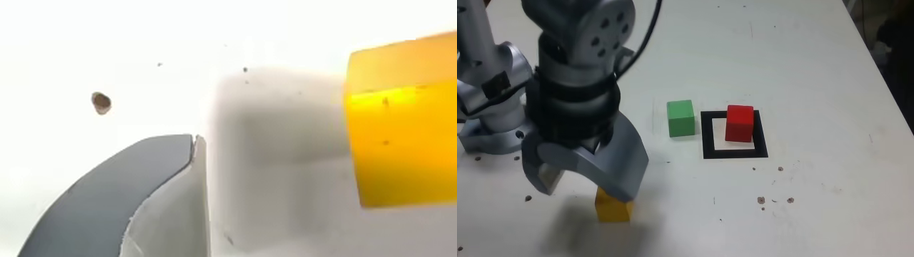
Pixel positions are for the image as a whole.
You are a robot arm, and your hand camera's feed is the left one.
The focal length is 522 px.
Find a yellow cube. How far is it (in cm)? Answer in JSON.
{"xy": [424, 119], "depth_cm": 15.0}
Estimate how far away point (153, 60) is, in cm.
20.7
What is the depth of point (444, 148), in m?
0.153
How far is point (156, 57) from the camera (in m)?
0.206
